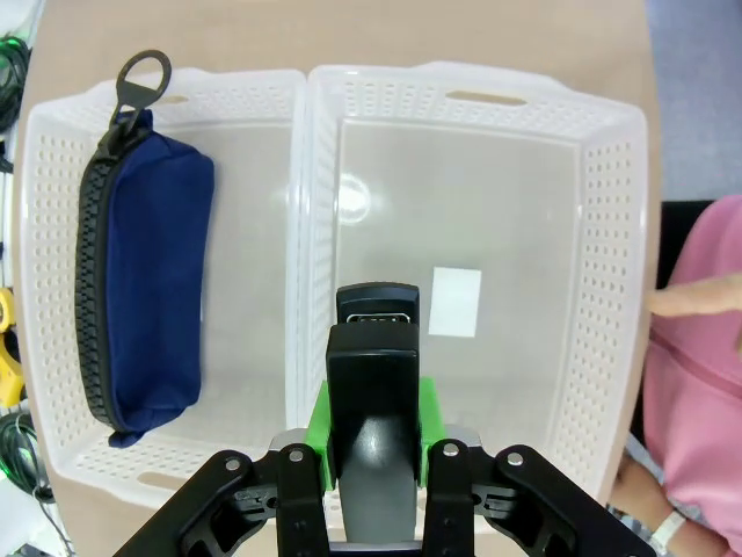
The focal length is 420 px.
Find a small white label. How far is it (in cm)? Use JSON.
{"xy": [455, 301], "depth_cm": 30.5}
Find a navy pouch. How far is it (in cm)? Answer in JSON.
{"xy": [147, 185], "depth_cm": 22.7}
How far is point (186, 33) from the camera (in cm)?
27.9
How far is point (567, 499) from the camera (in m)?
0.080
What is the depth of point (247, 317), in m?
0.306
